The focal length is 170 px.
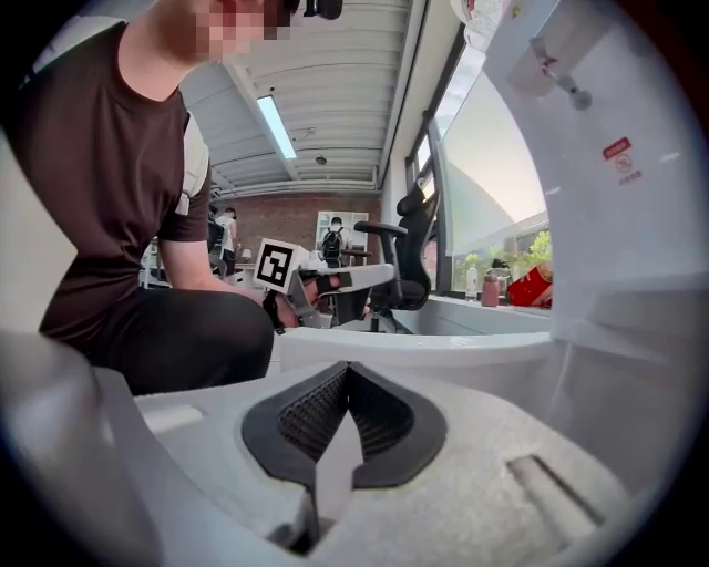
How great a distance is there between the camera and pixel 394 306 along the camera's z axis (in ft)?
2.953

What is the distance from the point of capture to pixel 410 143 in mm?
2007

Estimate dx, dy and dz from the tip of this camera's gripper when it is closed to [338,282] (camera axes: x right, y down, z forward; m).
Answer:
(-0.011, -0.049, 0.118)

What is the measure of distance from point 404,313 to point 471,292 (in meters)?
0.732

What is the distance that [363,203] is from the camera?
3.430 meters

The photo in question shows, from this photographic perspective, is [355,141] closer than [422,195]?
No

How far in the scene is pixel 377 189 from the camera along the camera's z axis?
3.351 metres

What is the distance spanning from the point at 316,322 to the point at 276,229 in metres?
3.877

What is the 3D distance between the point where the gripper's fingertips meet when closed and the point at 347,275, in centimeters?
12.8

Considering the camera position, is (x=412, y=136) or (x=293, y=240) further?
(x=293, y=240)

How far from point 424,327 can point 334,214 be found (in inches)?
118.22

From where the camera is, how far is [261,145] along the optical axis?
7.685ft

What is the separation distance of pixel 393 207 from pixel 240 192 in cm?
354.1

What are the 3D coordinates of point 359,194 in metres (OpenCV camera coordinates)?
(0.174, -1.878, 3.446)

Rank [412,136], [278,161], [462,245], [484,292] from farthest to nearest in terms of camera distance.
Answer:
1. [278,161]
2. [412,136]
3. [462,245]
4. [484,292]

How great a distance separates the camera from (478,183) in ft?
3.062

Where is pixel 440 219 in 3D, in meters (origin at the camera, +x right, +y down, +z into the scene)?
(0.830, -0.562, 1.414)

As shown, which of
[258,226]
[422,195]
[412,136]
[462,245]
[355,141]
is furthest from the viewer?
[258,226]

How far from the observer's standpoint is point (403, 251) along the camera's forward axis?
100.8 centimetres

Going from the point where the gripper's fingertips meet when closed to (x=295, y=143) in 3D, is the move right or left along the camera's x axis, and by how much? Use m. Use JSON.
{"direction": "left", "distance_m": 0.981}

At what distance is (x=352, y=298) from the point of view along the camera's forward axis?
0.876ft

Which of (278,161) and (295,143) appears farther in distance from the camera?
(278,161)

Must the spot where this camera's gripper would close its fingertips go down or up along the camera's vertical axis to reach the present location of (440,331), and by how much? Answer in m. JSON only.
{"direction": "down", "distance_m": 0.240}

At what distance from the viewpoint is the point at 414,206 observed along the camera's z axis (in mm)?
1082

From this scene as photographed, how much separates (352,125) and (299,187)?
1.750 m

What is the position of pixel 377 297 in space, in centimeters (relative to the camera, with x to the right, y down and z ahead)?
(12.7, 8.7, 82.2)

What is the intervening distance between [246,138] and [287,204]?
1.629 meters
